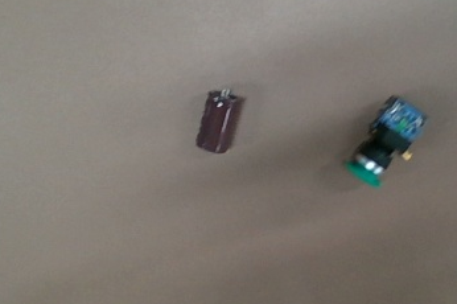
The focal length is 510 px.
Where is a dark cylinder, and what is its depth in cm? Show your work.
Position in the image: (222, 109)
Edges: (211, 150), (227, 90)
Apparent size = √((227 − 211)² + (150 − 90)²) = 62 px
Physical size ≈ 5.5 cm
Depth = focal length × physical size / apparent size = 510 × 5.5 / 62 = 45.2 cm
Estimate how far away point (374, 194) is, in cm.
48.7
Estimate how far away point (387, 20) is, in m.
0.447
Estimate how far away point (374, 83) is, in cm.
46.1
